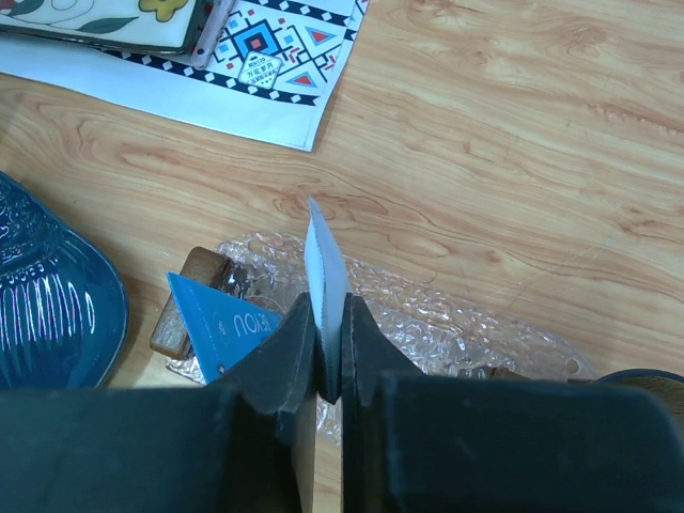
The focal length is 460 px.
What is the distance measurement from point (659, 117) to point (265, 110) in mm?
293

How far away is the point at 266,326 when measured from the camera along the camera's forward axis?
0.668 feet

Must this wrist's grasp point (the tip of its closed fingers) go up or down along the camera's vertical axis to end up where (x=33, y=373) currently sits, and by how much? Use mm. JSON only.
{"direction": "down", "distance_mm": 59}

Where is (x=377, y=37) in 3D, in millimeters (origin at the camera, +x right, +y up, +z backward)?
(28, 172, -360)

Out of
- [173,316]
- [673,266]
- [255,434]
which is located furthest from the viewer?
[673,266]

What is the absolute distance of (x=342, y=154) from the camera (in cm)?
34.0

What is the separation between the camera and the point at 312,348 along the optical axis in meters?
0.10

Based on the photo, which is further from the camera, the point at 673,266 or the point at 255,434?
the point at 673,266

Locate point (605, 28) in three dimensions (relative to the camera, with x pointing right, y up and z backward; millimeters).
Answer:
(204, 177, -358)

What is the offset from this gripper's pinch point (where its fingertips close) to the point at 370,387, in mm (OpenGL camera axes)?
(15, -5, 71)

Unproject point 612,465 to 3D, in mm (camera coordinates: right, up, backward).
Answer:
(18, -14, -31)

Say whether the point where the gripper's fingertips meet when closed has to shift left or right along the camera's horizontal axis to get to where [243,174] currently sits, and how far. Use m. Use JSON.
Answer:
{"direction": "left", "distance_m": 0.063}

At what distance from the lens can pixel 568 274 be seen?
1.047 feet

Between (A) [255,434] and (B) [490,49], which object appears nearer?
(A) [255,434]

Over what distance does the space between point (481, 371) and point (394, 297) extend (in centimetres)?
7.3

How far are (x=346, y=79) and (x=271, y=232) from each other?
13.3 centimetres

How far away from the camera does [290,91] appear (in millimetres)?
349

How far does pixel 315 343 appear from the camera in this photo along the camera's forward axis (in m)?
0.11

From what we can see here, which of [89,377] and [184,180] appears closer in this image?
[89,377]

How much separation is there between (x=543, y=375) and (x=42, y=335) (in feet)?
1.09

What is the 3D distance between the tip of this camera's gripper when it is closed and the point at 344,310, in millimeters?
25

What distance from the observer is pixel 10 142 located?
1.139 feet

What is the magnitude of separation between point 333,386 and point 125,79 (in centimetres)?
34.3

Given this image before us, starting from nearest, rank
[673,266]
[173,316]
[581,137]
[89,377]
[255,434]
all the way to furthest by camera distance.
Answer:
1. [255,434]
2. [173,316]
3. [89,377]
4. [673,266]
5. [581,137]

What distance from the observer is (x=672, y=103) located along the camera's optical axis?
0.34 metres

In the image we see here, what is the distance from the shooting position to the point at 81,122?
349mm

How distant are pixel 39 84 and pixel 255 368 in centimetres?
38.7
